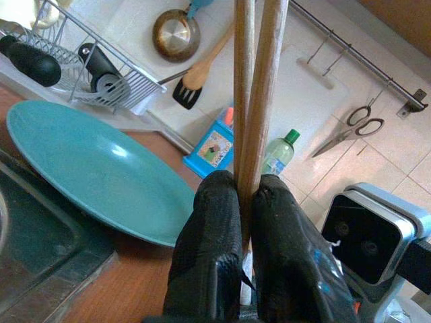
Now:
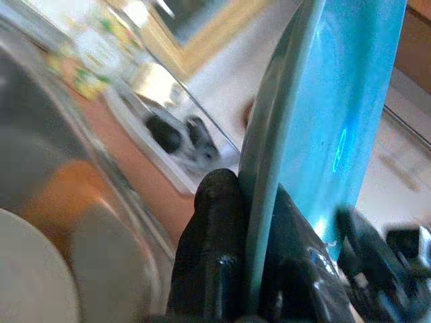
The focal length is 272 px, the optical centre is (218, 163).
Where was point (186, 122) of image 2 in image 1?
[79, 52]
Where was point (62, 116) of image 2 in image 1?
out of view
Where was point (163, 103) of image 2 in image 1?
[29, 25]
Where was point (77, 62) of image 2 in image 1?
out of view
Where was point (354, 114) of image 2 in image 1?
out of view
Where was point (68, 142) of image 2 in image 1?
out of view
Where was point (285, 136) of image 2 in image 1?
moved
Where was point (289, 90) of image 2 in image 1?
moved
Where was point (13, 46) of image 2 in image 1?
out of view
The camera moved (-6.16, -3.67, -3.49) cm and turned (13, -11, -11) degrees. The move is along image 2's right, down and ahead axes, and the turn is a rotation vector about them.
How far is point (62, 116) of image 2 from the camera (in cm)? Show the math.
Same point in image 1: out of view, so can't triangulate
Depth ≈ 30.4 cm
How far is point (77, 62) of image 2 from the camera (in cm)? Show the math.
Same point in image 1: out of view, so can't triangulate
Depth ≈ 36.7 cm
